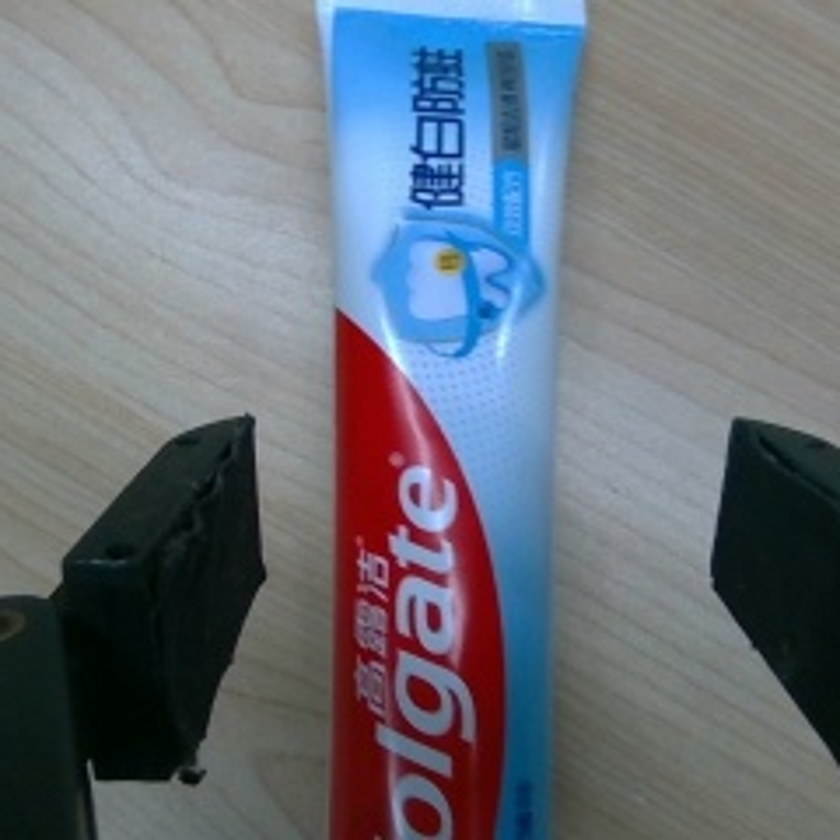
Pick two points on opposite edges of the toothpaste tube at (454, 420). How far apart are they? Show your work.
Physical size: about 3.8 cm
Edge pixels: (337, 420), (551, 420)
Size in the image = 551 - 337 = 214 px
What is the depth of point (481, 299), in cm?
13.8
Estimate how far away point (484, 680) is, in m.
0.121
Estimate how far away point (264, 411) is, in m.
0.162
